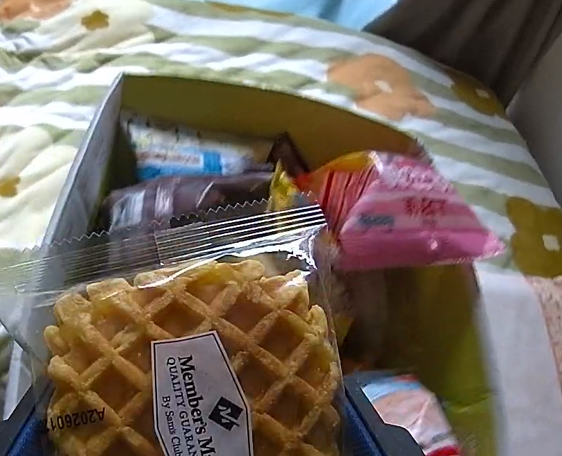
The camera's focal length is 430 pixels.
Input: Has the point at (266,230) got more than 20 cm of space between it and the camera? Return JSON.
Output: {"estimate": false}
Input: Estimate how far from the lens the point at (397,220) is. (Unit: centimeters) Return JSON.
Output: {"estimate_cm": 26.1}
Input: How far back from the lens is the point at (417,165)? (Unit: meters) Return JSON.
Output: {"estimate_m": 0.295}
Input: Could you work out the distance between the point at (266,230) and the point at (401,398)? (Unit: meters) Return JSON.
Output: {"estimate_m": 0.135}
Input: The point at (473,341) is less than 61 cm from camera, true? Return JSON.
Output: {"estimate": true}
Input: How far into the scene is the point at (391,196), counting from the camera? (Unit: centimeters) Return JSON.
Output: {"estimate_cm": 26.6}
